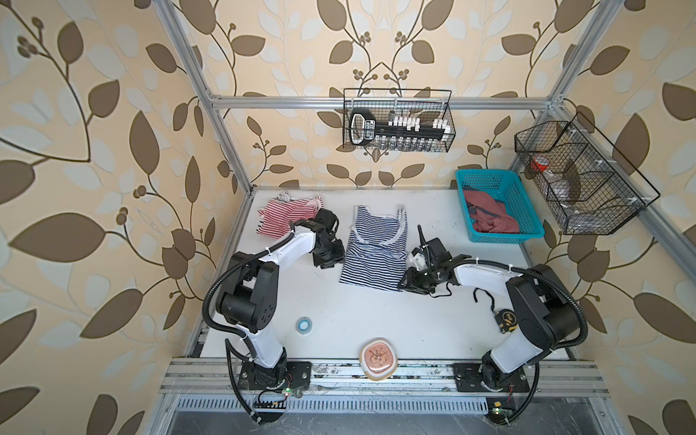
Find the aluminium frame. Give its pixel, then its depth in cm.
(216, 103), 92.9 cm
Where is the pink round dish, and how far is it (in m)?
(378, 358), 0.760 m
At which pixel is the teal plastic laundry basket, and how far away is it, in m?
(498, 207), 1.131 m
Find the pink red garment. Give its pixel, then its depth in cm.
(505, 223), 102.5 cm
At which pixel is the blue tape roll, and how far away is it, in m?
(303, 325), 0.851 m
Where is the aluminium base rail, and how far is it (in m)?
(187, 386), 0.742 m
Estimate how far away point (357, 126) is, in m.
0.876
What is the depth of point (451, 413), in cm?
70.6
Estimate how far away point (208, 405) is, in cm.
71.7
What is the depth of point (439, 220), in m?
1.105
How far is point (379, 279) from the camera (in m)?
0.933
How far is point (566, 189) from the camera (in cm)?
80.2
